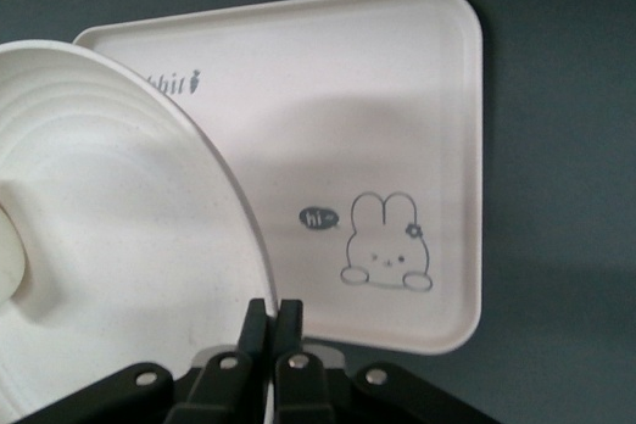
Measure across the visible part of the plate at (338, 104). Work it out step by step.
Real size ≈ 22.2 cm
Edges: (274, 4), (318, 337)
Size in the image = √((318 - 274)² + (337 - 4)²) = 336 px
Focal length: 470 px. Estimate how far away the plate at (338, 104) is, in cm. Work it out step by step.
Distance = focal length × real size / size in the image = 470 × 22.2 / 336 = 31.1 cm
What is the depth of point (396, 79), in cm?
28.0
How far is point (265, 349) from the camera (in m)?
0.139
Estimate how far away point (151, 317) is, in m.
0.190
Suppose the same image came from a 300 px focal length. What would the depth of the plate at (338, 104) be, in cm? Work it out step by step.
Distance = focal length × real size / size in the image = 300 × 22.2 / 336 = 19.8 cm
